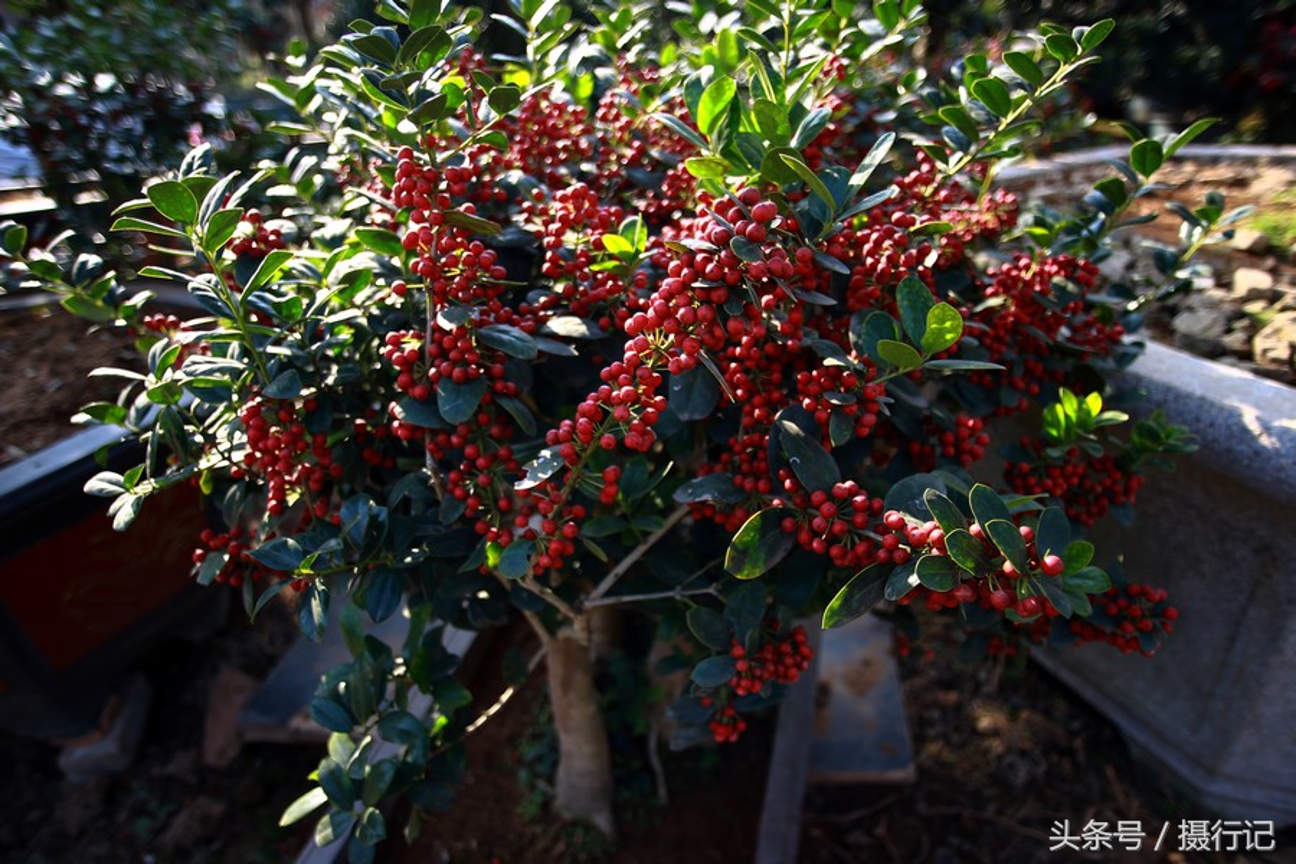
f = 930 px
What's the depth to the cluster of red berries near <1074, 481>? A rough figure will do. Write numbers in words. Forty-two centimetres
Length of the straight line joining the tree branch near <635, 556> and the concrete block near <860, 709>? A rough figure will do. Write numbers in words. Thirty-five centimetres
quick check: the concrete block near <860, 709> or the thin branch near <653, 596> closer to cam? The thin branch
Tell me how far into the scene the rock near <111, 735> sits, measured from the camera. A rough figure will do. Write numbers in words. Sixty-eight centimetres
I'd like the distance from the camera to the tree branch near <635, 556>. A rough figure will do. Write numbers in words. Forty centimetres
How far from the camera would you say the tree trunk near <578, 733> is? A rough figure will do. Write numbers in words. Fifty-five centimetres
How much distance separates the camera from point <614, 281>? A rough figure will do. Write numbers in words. Thirty-seven centimetres
